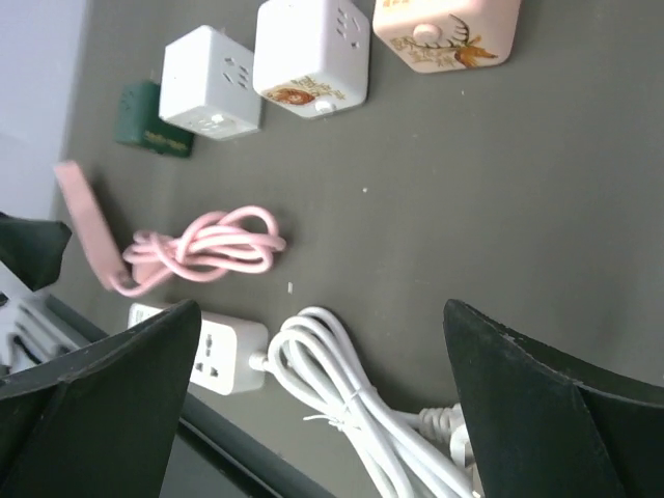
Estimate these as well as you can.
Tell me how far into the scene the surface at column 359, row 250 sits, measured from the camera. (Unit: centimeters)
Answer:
26.0 centimeters or so.
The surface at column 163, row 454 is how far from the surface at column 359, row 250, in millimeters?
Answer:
Around 170 millimeters.
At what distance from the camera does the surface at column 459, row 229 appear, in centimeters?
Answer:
22.0 centimeters from the camera.
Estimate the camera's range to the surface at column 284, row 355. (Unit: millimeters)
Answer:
About 268 millimeters from the camera.
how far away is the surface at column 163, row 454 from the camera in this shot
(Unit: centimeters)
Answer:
The camera is 11.5 centimeters from the surface at column 163, row 454.
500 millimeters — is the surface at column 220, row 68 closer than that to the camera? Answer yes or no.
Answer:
Yes
